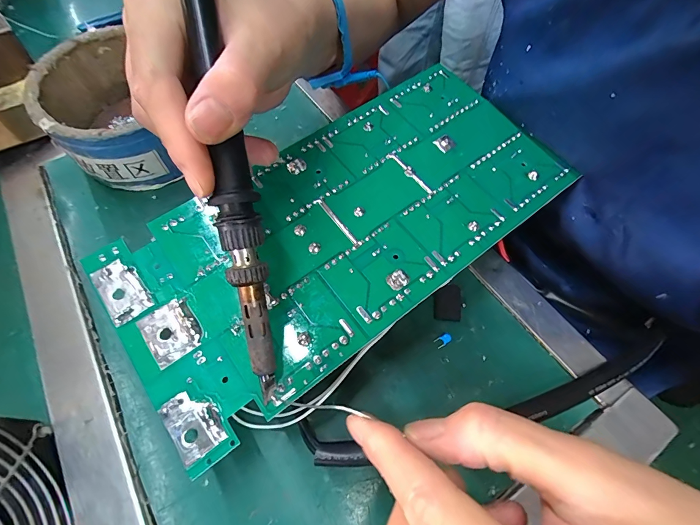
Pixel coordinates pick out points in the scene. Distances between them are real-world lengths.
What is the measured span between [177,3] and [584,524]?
0.23 meters

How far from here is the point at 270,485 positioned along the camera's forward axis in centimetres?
19.4

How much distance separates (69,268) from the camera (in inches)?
10.06

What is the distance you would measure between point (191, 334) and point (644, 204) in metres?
0.26

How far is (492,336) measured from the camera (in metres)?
0.23

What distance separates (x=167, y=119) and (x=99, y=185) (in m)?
0.22

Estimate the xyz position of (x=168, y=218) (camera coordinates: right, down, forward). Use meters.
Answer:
(-0.111, -0.027, 0.216)

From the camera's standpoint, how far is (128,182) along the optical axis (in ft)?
0.94

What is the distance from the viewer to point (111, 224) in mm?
285

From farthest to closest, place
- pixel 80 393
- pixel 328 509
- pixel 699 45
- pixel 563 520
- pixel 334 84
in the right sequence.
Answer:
pixel 334 84, pixel 80 393, pixel 328 509, pixel 699 45, pixel 563 520

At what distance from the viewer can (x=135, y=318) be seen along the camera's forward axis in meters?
0.19

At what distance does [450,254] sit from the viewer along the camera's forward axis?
8.24 inches

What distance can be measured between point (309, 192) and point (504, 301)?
0.15 m

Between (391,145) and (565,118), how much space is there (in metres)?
0.10

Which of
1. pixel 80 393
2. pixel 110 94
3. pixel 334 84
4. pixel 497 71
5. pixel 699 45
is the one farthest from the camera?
pixel 110 94

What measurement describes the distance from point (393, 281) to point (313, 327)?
0.05m

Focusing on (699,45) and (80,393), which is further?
(80,393)

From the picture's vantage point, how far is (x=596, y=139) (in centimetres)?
20.3

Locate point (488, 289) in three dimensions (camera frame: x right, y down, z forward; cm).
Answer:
(9.7, 1.9, 24.6)

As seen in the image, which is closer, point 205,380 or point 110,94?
point 205,380

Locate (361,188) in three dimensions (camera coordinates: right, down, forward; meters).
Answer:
(0.008, -0.048, 0.230)

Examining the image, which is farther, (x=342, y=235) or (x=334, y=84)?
(x=334, y=84)

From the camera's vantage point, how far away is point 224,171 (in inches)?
5.82
